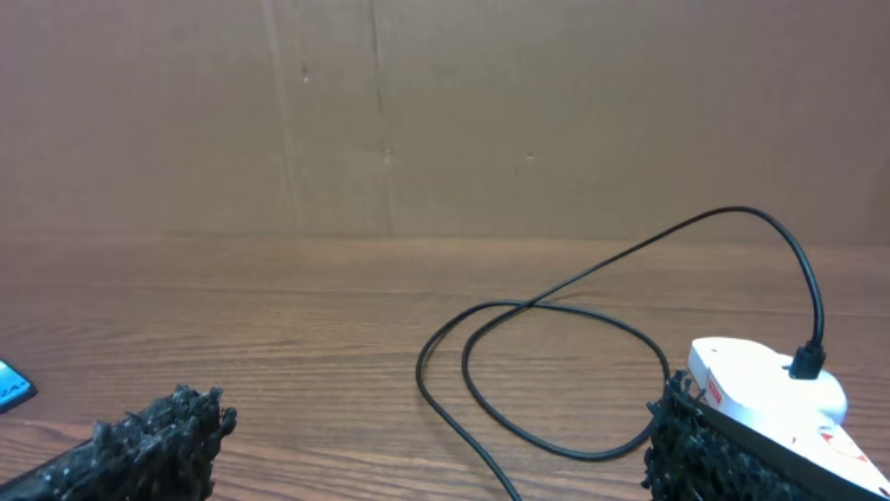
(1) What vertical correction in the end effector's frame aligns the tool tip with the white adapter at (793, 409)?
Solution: It's 0.121 m down.
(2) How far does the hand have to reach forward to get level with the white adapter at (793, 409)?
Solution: Still 0.126 m.
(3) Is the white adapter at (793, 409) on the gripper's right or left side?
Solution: It's right for the white adapter at (793, 409).
